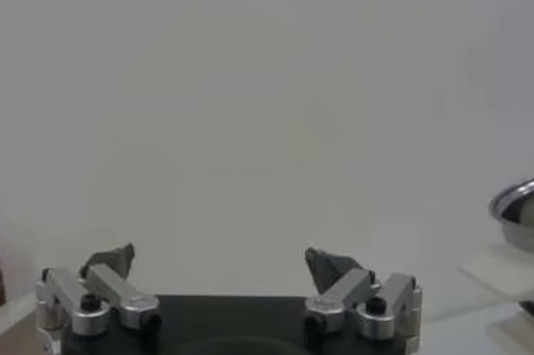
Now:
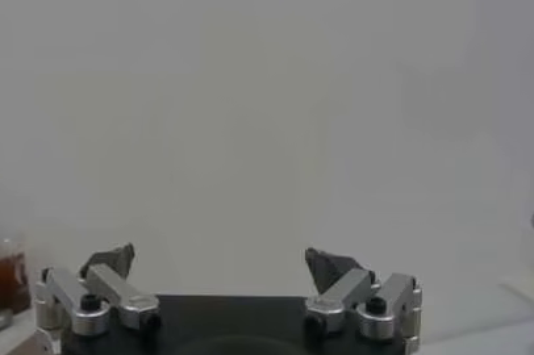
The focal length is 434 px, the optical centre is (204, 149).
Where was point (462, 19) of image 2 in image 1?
[429, 13]
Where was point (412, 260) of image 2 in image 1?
[382, 250]
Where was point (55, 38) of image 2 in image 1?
[28, 32]
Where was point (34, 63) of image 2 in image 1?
[7, 57]
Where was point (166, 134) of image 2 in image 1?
[141, 128]
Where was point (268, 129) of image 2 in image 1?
[242, 122]
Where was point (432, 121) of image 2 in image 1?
[401, 114]
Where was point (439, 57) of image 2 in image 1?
[408, 50]
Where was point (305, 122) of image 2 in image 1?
[279, 115]
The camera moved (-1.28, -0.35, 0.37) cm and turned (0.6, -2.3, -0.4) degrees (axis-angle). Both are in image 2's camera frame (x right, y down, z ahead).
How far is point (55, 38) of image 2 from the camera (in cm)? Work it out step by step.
Match in image 1: (28, 32)
Lens distortion: small
Without the rotation = (28, 32) rotated by (-0.6, 2.3, 0.4) degrees = (49, 37)
Disparity in x = 49 - 55 = -6 px, too small to triangulate
Estimated depth ≈ 75.4 cm
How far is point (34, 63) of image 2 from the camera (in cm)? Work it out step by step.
Match in image 1: (7, 57)
Lens distortion: small
Without the rotation = (7, 57) rotated by (-0.6, 2.3, 0.4) degrees = (29, 62)
Disparity in x = 29 - 34 = -5 px, too small to triangulate
Estimated depth ≈ 76.2 cm
